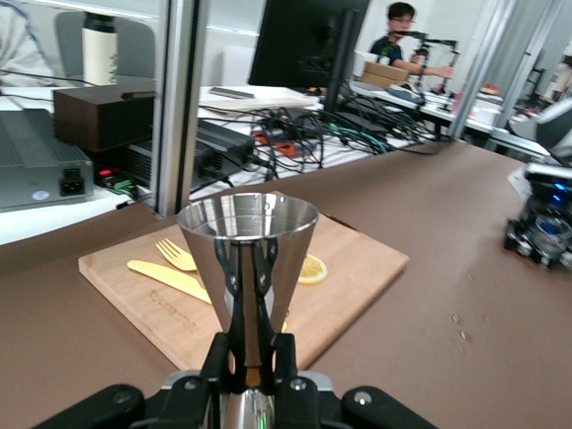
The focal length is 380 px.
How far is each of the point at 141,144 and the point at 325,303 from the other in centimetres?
38.7

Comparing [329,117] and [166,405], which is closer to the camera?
[166,405]

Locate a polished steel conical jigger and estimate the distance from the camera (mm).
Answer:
[247, 267], 114 mm

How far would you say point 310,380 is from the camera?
0.401 feet

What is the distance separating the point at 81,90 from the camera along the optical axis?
0.539 meters

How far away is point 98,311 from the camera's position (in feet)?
1.159

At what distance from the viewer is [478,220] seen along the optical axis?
29.97 inches

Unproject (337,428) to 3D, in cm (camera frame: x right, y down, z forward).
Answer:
(1.4, 5.9, 10.6)

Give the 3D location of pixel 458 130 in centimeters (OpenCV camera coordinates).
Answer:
(64.3, -31.1, 142.8)

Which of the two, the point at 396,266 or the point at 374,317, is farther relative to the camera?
the point at 396,266

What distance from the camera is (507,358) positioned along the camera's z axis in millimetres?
422

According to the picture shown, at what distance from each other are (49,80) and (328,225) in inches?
47.45

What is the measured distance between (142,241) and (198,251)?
34.3 centimetres

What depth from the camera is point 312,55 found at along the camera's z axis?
108.5cm

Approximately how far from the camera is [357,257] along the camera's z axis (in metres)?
0.505

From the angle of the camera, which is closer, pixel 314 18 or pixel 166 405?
pixel 166 405

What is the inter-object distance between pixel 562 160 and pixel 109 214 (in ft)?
2.305

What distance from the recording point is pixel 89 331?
0.332m
